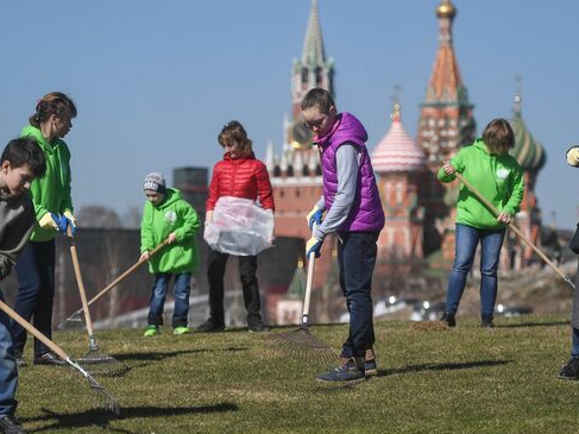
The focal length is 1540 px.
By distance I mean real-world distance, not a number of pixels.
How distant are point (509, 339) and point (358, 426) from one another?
4505 millimetres

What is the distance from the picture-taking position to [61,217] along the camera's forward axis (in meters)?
10.9

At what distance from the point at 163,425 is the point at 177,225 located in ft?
20.2

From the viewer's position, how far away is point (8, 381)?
27.1 ft

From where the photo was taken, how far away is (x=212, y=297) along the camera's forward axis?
48.4 feet

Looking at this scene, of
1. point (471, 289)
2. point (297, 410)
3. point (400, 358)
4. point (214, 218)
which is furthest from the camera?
point (471, 289)

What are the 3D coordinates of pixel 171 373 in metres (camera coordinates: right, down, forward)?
(-0.82, 1.09, 10.68)

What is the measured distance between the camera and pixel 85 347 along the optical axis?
42.7 ft

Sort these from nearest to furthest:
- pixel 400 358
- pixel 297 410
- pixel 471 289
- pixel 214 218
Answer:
pixel 297 410 → pixel 400 358 → pixel 214 218 → pixel 471 289

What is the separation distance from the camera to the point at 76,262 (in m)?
11.6

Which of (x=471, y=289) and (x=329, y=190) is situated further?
(x=471, y=289)

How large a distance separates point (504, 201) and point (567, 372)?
367cm

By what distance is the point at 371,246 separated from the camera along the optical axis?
32.7 feet

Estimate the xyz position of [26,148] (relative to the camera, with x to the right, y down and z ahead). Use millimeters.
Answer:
(-1379, -362, 8080)

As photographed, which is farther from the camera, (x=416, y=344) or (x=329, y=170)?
(x=416, y=344)

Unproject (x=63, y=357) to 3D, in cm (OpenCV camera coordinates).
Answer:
(-120, 75, 819)

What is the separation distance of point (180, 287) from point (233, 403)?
5480 mm

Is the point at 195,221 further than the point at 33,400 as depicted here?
Yes

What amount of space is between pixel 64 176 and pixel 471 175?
390 centimetres

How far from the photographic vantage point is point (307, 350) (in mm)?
10053

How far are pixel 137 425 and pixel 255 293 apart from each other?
590 centimetres

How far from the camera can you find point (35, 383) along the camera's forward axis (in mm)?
10302

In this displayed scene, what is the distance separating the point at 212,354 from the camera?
1177 cm
